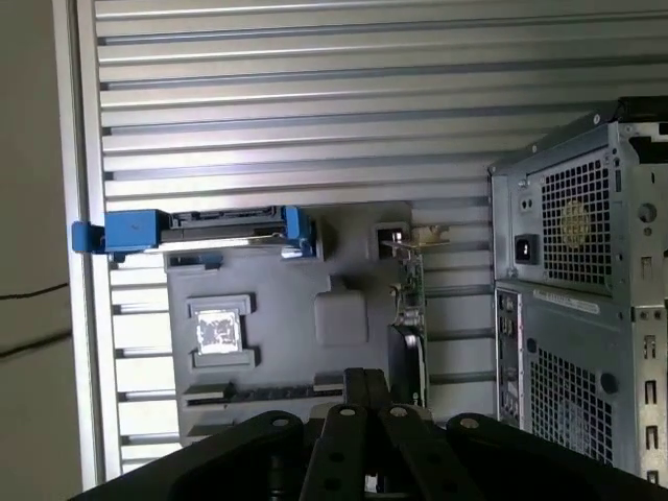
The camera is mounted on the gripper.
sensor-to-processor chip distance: 13.6 inches
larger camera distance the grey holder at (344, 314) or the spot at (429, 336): the spot at (429, 336)
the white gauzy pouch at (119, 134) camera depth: white gauzy pouch not visible
